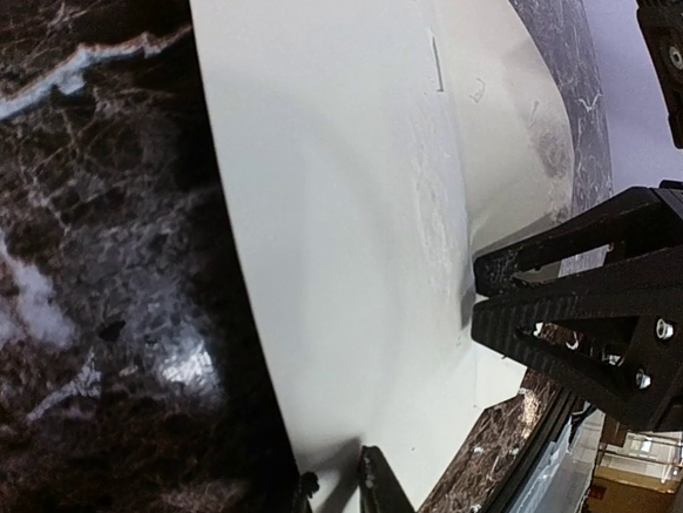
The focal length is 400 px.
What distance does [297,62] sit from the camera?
0.09 m

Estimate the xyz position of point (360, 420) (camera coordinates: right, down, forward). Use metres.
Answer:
(0.006, 0.046, 0.106)

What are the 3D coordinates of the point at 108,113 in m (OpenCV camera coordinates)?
(-0.041, -0.025, 0.059)

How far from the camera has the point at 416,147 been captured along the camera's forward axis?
0.389ft

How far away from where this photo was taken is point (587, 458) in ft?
1.76

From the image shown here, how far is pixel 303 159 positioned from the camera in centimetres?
8.8

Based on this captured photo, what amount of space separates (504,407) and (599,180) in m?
0.32

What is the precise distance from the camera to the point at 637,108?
0.46 m

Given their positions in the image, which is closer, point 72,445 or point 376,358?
point 72,445

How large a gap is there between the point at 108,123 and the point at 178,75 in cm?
1.7

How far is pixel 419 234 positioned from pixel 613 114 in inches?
22.76

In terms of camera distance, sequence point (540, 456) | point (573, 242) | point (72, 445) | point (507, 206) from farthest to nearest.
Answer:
point (540, 456)
point (507, 206)
point (573, 242)
point (72, 445)

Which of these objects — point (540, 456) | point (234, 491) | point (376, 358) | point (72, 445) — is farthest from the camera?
point (540, 456)

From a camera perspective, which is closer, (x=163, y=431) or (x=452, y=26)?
(x=163, y=431)

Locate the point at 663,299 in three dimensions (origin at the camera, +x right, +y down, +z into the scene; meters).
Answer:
(0.091, 0.012, 0.088)

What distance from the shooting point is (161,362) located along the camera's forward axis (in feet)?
0.23

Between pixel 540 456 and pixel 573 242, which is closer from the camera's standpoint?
pixel 573 242

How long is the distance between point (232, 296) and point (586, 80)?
442 mm

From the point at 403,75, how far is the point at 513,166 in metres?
0.09

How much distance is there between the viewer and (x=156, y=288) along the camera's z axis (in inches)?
2.70

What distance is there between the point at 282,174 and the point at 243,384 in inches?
1.82

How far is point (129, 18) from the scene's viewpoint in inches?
2.32

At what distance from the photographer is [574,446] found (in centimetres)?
39.2
